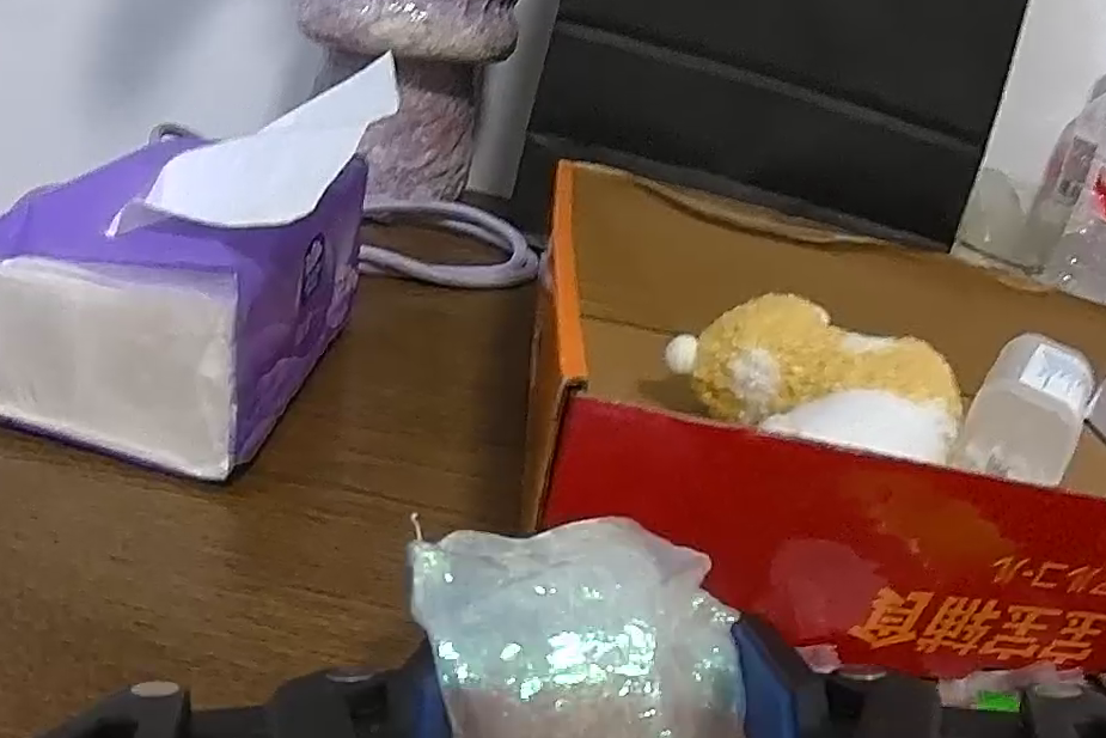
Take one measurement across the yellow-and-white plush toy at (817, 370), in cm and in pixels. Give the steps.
Real size ≈ 10.9 cm
Edge pixels: (672, 340), (962, 401)
Size in the image = √((962 − 672)² + (401 − 340)²) = 296 px
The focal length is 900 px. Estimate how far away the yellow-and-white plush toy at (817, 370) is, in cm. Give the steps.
Depth = focal length × real size ÷ size in the image = 900 × 10.9 ÷ 296 = 33.1 cm
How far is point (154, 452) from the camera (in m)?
0.235
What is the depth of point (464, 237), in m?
0.471
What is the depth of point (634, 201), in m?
0.388
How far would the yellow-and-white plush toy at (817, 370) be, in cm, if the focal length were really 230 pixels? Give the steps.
Depth = focal length × real size ÷ size in the image = 230 × 10.9 ÷ 296 = 8.5 cm
